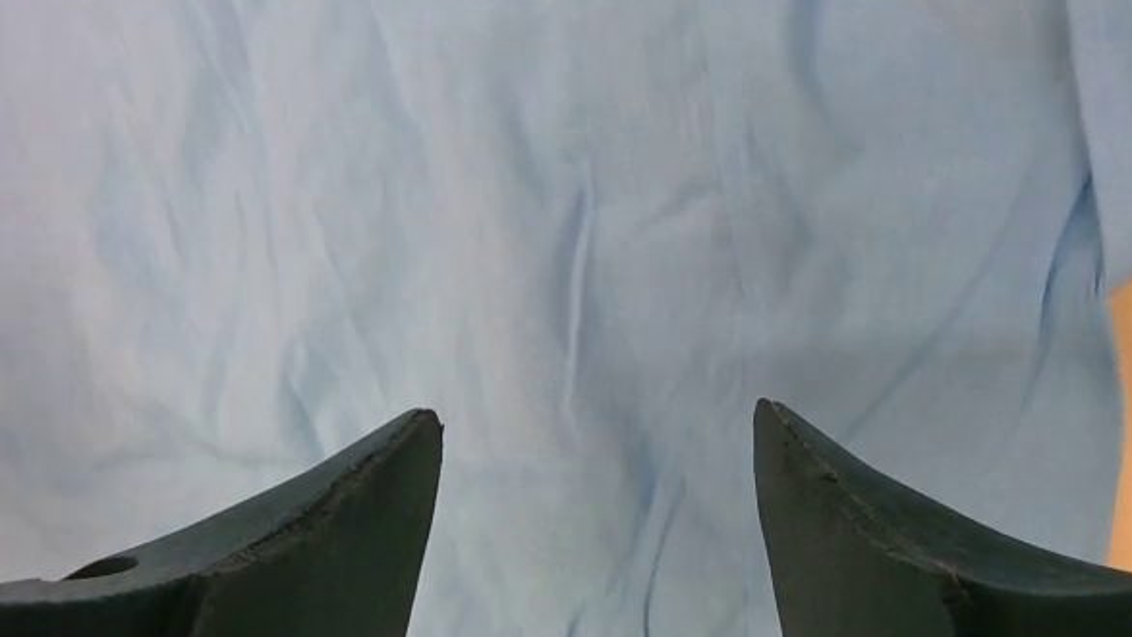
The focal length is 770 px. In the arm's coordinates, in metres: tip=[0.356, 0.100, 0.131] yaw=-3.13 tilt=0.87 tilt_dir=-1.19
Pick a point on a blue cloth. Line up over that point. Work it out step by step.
Blue cloth: at (582, 155)
Going straight down, the gripper lands at: (728, 356)
Gap right in the picture: about -0.047 m
Gap up in the picture: about 0.064 m
Picture right, in the arm's axes = (cos(yaw), sin(yaw)) = (cos(-3.13), sin(-3.13)) = (-1.000, -0.012)
Picture up, in the arm's axes = (-sin(yaw), cos(yaw)) = (0.012, -1.000)
Move = gap right * picture right + gap up * picture up = -0.047 * (-1.000, -0.012) + 0.064 * (0.012, -1.000) = (0.048, -0.063) m
Goal = tip + move = (0.356, 0.100) + (0.048, -0.063) = (0.404, 0.037) m
Distance to move = sqrt(0.048^2 + (-0.063)^2) = 0.079 m
Lined up to begin with (within 0.02 m)? 0.079 >= 0.02, so no
